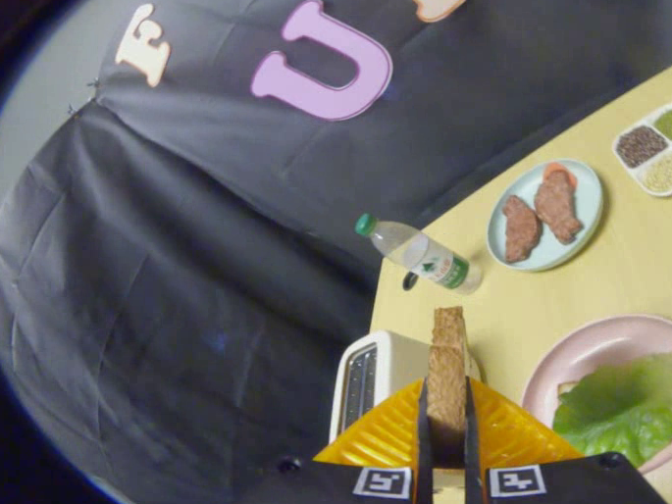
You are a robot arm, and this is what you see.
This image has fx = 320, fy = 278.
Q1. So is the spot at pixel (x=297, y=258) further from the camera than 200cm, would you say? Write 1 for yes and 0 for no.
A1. 0

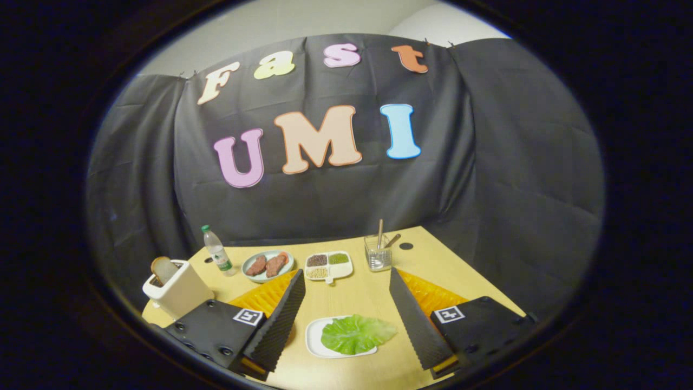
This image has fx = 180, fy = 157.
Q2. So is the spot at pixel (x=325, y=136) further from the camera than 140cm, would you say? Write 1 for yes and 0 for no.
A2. 0

